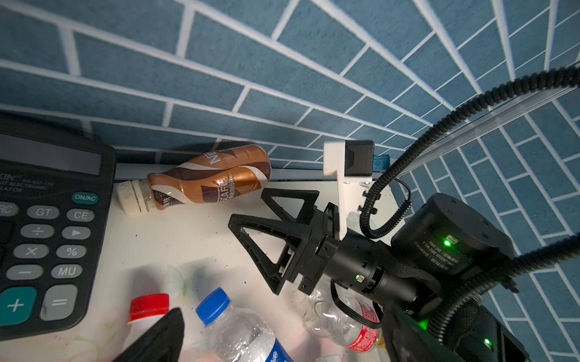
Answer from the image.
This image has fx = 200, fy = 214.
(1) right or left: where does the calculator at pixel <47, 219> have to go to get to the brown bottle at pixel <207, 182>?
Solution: Right
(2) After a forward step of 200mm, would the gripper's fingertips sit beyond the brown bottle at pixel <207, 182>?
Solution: Yes
